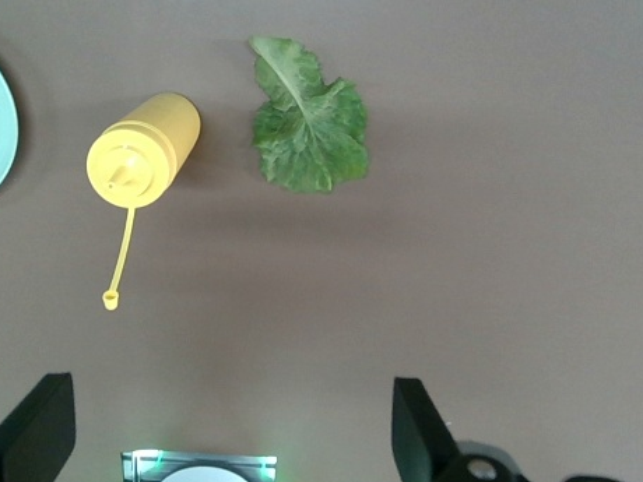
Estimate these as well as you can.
Question: To grab the yellow bottle at (136, 158) from the side while staying clear of the leaf at (309, 123), approach from its right or left side, camera's view?
[a] right [b] left
Answer: [b]

Question: Sharing only one half of the picture, right or left, which half would mostly leave out the yellow bottle at (136, 158)?
[a] left [b] right
Answer: [b]

